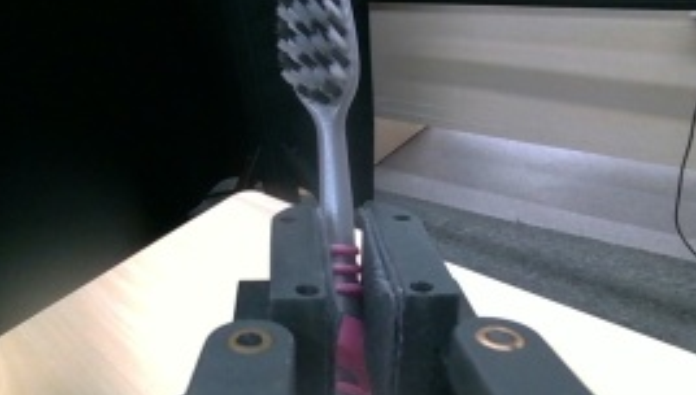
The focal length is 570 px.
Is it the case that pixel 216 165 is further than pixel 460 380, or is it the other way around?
pixel 216 165

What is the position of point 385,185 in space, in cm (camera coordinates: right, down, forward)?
(13.0, -4.1, 206.6)

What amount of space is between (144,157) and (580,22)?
1.12m

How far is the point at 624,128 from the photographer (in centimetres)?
143.0

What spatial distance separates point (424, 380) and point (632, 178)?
1.95 meters

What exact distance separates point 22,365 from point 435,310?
526 millimetres

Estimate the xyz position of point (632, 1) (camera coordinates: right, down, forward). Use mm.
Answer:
(437, -303, 932)

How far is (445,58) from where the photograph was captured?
1.65m

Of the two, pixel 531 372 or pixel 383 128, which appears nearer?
pixel 531 372

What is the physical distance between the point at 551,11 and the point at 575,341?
3.788 ft

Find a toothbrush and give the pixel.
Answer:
(328, 102)

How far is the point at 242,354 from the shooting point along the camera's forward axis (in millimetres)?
65

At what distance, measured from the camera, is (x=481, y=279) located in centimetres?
50.7

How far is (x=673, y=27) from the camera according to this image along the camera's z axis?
126.3 centimetres

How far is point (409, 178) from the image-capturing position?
2.08m

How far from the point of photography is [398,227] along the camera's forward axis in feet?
0.32

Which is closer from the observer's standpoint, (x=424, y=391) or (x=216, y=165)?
(x=424, y=391)

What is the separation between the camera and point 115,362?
18.56 inches
